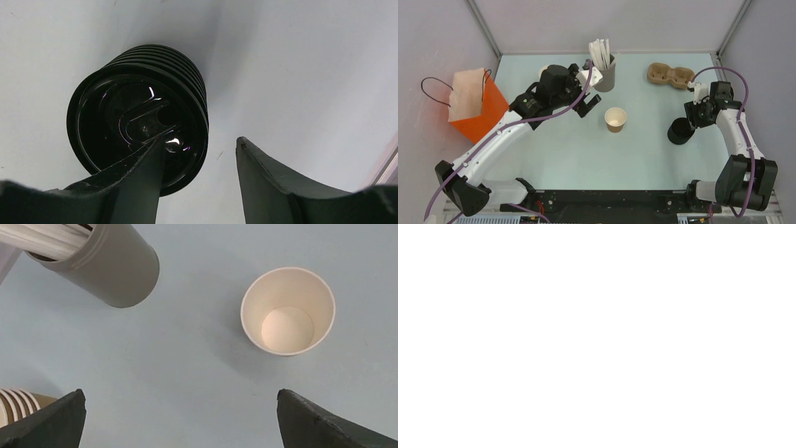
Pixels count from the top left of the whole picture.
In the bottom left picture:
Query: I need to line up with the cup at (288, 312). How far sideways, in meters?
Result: Right: 0.130 m.
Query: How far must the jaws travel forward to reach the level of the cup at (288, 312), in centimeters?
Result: 21.7 cm.
